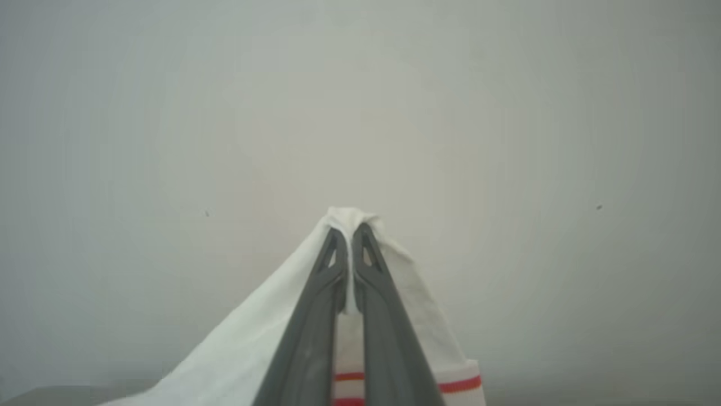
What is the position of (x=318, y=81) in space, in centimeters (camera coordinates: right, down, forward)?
(-5.8, -19.6, 37.7)

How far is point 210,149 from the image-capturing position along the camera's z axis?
40.6 centimetres

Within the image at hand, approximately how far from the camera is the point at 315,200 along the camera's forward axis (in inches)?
16.46

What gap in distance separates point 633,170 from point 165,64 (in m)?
0.637

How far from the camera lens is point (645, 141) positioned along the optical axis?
0.318 m

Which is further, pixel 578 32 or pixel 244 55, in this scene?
pixel 244 55

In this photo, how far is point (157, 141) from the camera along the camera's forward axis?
1.322 feet

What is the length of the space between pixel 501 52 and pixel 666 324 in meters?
0.434

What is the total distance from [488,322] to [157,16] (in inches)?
25.62

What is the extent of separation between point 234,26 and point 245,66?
2.01 inches

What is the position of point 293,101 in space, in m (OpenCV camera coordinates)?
(-0.095, -0.173, 0.388)

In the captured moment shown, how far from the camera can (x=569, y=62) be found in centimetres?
31.3

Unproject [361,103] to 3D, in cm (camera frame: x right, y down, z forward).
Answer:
(0.1, -16.6, 37.8)

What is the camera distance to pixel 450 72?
1.137 feet

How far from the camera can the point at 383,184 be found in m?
0.394

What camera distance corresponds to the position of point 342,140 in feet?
1.293

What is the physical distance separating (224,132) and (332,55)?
0.189m

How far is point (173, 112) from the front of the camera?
0.395 m

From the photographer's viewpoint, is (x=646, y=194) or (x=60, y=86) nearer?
(x=646, y=194)

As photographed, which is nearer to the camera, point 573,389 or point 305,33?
point 305,33

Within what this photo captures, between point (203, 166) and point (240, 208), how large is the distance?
0.083m
